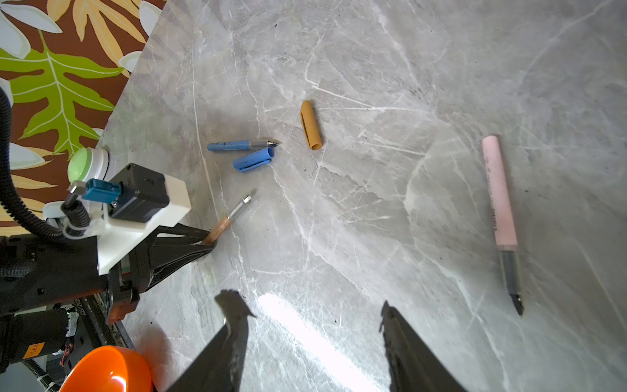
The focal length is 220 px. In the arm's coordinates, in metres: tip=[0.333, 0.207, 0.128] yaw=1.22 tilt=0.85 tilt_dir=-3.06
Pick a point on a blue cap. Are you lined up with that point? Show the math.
Blue cap: at (260, 157)
Where the gripper would land if it went straight down: (366, 290)
Error right in the image ~ -0.118 m
Error up in the image ~ 0.139 m
Image right, in the arm's axes = (cos(yaw), sin(yaw)) = (cos(1.22), sin(1.22)) = (0.344, 0.939)
Image up, in the arm's axes = (-sin(yaw), cos(yaw)) = (-0.939, 0.344)
Move = error right * image right + error up * image up = -0.118 * (0.344, 0.939) + 0.139 * (-0.939, 0.344) = (-0.171, -0.063) m
Goal = tip + move = (0.333, 0.207) + (-0.171, -0.063) = (0.162, 0.144) m
Distance to move = sqrt((-0.171)**2 + (-0.063)**2) = 0.182 m
Lined up (within 0.02 m)? 0.182 >= 0.02, so no
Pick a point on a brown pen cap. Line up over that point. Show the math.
Brown pen cap: at (312, 135)
Where the gripper would land if it went straight down: (366, 290)
Error right in the image ~ -0.047 m
Error up in the image ~ 0.149 m
Image right, in the arm's axes = (cos(yaw), sin(yaw)) = (cos(1.22), sin(1.22)) = (0.344, 0.939)
Image up, in the arm's axes = (-sin(yaw), cos(yaw)) = (-0.939, 0.344)
Move = error right * image right + error up * image up = -0.047 * (0.344, 0.939) + 0.149 * (-0.939, 0.344) = (-0.156, 0.007) m
Goal = tip + move = (0.333, 0.207) + (-0.156, 0.007) = (0.177, 0.214) m
Distance to move = sqrt((-0.156)**2 + 0.007**2) = 0.156 m
Lined up before the move (within 0.02 m)? 0.156 >= 0.02, so no
